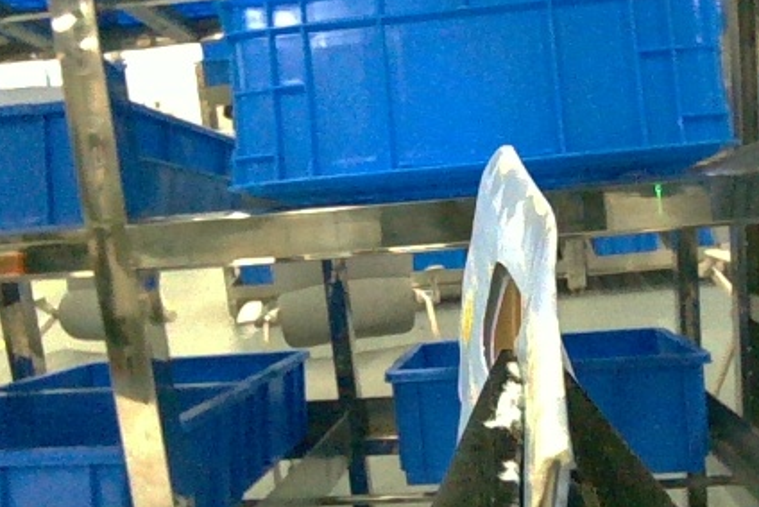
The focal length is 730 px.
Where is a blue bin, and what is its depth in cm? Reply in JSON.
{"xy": [378, 90], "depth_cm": 58.4}
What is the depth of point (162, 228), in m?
0.593
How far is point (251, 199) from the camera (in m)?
0.679
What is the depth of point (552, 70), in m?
0.574
